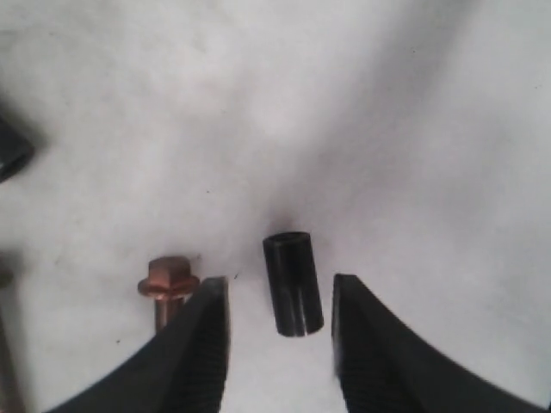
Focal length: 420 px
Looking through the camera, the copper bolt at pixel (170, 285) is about 133 millimetres away.
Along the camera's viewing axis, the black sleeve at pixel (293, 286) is 140 millimetres out.
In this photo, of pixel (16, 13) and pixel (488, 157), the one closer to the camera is pixel (16, 13).
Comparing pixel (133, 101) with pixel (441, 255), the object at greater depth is pixel (441, 255).
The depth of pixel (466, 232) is 171 millimetres.
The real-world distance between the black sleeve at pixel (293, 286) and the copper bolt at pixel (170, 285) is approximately 40 millimetres.
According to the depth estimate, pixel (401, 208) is 163 millimetres from the camera.
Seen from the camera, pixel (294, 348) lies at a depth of 159 millimetres.
